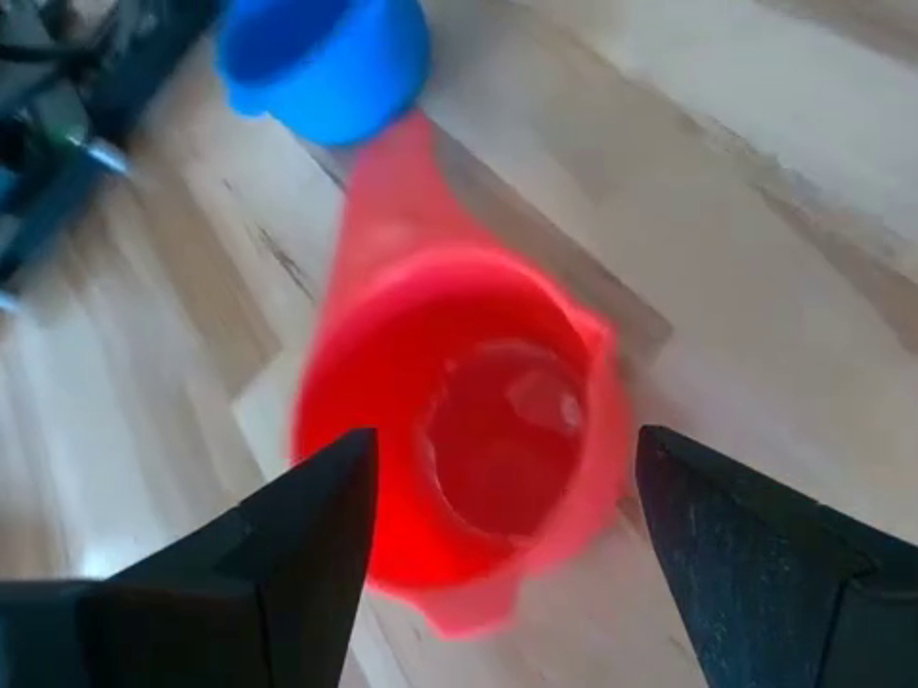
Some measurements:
Horizontally, the gripper falls on this side of the blue cup near 322,56 in the photo: right
The side of the image the blue cup near 322,56 must move toward to reach the red cup near 465,440 is the right.
The blue cup near 322,56 is the target; the vertical direction the red cup near 465,440 needs to travel in the image is up.
